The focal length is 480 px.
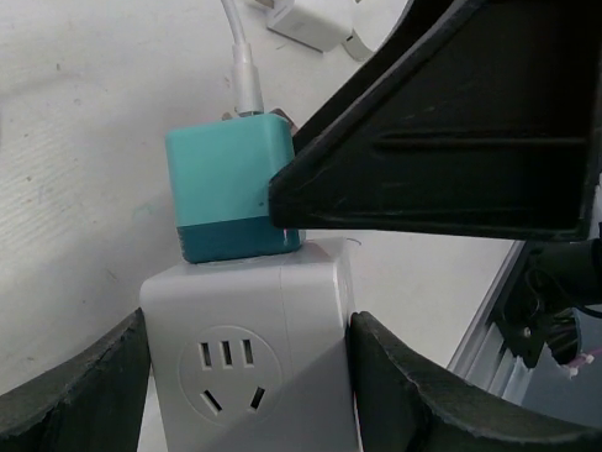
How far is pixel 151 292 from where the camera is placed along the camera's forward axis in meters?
0.136

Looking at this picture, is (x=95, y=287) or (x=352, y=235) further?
(x=352, y=235)

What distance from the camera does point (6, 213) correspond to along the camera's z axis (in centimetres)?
20.1

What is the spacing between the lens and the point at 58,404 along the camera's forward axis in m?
0.081

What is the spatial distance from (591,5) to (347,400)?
11.0 centimetres

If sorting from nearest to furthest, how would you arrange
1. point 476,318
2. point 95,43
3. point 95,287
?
point 95,287 < point 95,43 < point 476,318

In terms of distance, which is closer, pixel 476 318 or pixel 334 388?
pixel 334 388

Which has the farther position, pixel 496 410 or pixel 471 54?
pixel 471 54

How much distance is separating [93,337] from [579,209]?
19.4cm

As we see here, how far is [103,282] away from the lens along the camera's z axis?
22.0cm

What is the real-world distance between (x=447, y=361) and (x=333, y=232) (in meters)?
0.147

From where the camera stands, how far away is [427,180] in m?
0.126

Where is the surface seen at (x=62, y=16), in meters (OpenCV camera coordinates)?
(-0.121, -0.106, 0.239)

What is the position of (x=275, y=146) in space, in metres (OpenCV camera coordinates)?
(-0.008, -0.025, 0.151)

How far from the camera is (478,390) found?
86mm

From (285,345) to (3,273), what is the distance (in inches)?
5.37

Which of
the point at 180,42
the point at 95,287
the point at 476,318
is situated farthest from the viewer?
the point at 476,318

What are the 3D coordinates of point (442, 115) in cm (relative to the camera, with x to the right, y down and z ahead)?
(3.5, -2.7, 12.1)

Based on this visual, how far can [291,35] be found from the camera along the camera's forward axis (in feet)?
1.127

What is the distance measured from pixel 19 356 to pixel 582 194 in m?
0.206

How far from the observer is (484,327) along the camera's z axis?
425mm

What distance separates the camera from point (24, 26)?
225 millimetres
